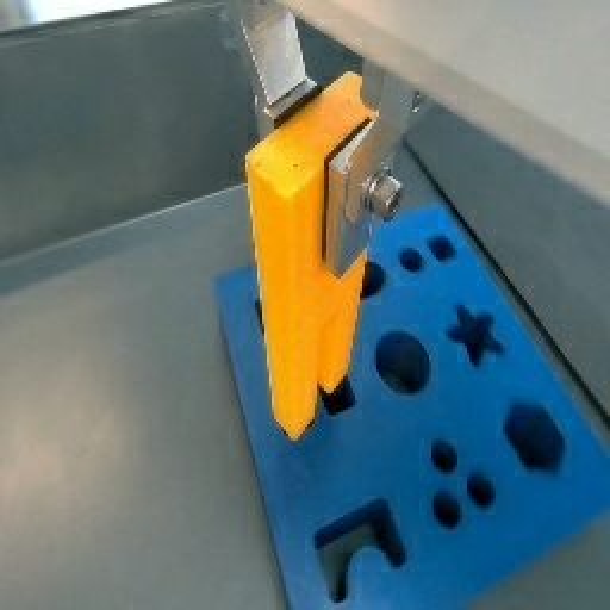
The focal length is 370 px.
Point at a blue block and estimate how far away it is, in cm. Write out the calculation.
Position in the image: (458, 451)
Edge pixels: (258, 470), (551, 369)
Size in pixels = √((551 - 258)² + (470 - 369)²) = 310 px
Actual size ≈ 22.9 cm
Distance from the camera = focal length · actual size / size in pixels = 370 · 22.9 / 310 = 27.3 cm
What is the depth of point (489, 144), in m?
0.410
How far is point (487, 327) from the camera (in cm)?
30.5
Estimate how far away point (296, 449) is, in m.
0.251
